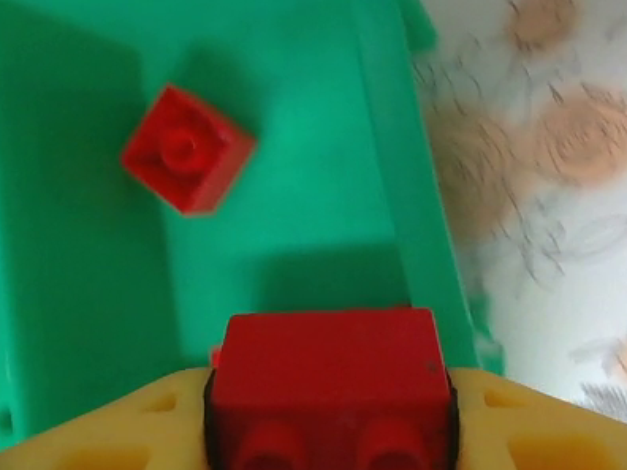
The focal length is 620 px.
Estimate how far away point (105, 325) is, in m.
0.186
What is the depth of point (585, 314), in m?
0.185
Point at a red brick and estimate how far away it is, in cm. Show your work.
Position in the image: (325, 405)
Opposite edges: (206, 428), (456, 428)
Size in pixels = 456 - 206 = 250 px
Actual size ≈ 3.0 cm
Depth = focal length × actual size / size in pixels = 620 × 3.0 / 250 = 7.4 cm
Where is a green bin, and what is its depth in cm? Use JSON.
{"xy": [388, 87], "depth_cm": 12.8}
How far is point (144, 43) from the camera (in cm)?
22.4
